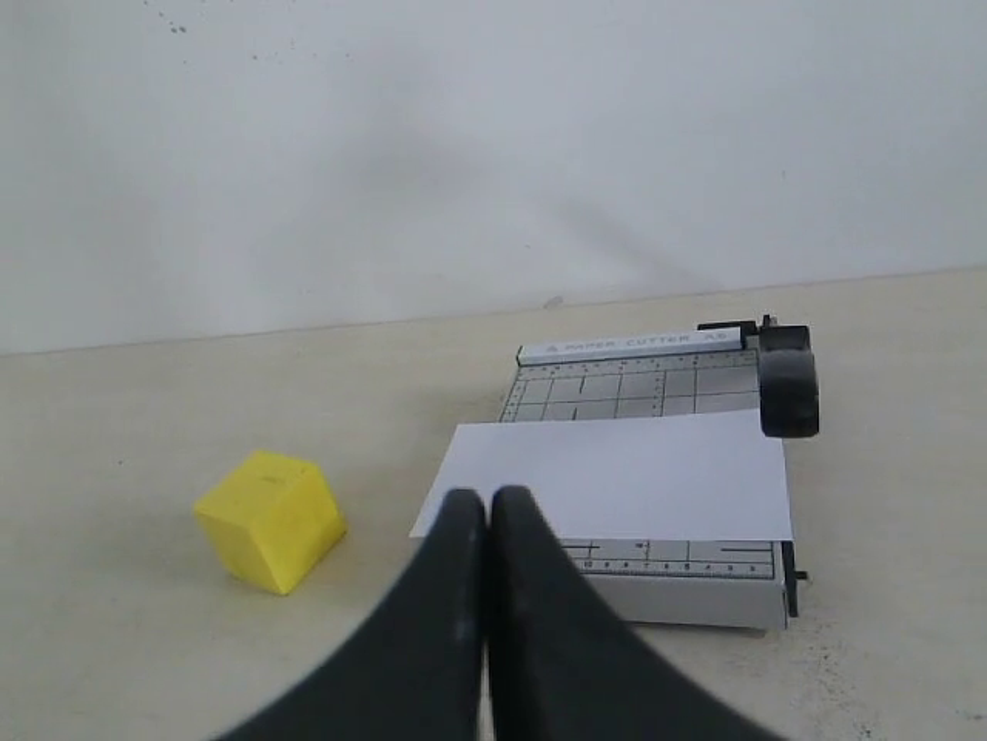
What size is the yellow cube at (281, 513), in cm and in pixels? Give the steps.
Physical size ≈ 8.7 cm
Edge pixels: (224, 563), (323, 477)
Size in pixels = √((323 − 224)² + (563 − 477)²) = 131 px
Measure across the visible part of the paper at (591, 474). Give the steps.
Physical size ≈ 20.8 cm
Edge pixels: (438, 474), (784, 474)
Size in pixels = 784 − 438 = 346 px
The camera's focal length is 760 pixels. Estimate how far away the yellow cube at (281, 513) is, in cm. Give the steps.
Distance from the camera = focal length × physical size ÷ size in pixels = 760 × 8.7 ÷ 131 = 50.5 cm
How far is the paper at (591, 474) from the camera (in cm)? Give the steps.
Distance from the camera = focal length × physical size ÷ size in pixels = 760 × 20.8 ÷ 346 = 45.7 cm
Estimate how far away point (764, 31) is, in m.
0.550
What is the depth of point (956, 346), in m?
0.525
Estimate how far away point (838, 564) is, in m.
0.402
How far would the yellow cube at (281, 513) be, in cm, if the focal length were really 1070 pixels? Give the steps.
Distance from the camera = focal length × physical size ÷ size in pixels = 1070 × 8.7 ÷ 131 = 71.1 cm
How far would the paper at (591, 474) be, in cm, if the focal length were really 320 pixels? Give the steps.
Distance from the camera = focal length × physical size ÷ size in pixels = 320 × 20.8 ÷ 346 = 19.2 cm
